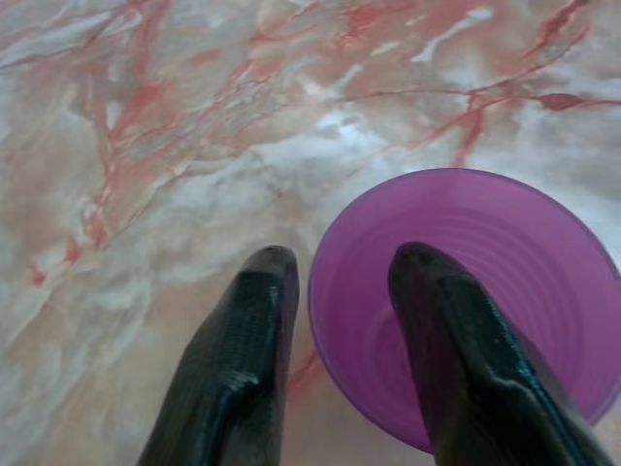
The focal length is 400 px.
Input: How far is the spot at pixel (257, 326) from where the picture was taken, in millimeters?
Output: About 66mm from the camera.
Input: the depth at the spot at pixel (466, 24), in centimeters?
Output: Roughly 26.8cm.
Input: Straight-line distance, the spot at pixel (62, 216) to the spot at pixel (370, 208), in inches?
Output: It's about 8.7in.
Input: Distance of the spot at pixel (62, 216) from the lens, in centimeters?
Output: Somewhere near 24.9cm.
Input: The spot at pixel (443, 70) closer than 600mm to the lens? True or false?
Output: true
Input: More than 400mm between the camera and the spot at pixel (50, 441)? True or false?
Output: false
